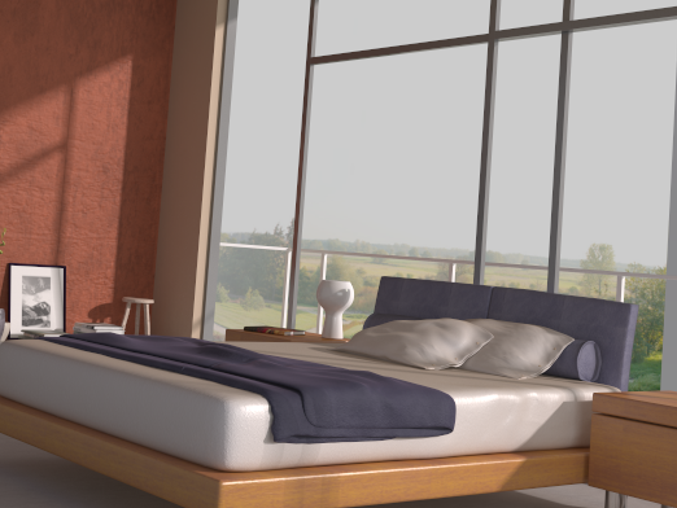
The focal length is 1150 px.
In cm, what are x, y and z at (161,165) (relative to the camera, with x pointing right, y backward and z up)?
(-141, -907, 71)

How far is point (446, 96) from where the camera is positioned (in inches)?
1012

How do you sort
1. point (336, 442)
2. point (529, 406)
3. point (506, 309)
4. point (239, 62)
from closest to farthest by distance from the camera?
point (336, 442)
point (529, 406)
point (506, 309)
point (239, 62)

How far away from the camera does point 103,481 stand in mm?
5044

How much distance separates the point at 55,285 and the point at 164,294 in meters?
0.90

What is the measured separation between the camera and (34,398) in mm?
4846

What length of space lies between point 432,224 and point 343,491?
2174 cm

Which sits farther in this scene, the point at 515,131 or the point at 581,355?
the point at 515,131

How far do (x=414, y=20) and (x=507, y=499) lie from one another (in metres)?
21.2

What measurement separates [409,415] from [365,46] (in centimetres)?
2194

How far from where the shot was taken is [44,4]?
832 centimetres

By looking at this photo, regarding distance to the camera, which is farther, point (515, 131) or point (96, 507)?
point (515, 131)

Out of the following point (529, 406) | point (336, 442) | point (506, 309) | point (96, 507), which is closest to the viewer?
point (336, 442)

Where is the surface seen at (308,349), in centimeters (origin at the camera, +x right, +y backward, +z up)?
(-16, -592, -48)

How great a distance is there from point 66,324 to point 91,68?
1956 mm

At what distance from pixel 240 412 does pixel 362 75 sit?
73.0 ft

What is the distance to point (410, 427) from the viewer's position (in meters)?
4.34

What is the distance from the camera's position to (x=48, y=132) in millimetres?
8401

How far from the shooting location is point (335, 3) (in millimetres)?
25619

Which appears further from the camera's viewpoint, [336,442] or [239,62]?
[239,62]

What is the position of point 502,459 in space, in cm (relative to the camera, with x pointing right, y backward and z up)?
(64, -466, -81)

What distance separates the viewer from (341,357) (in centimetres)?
563

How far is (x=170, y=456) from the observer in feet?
13.4
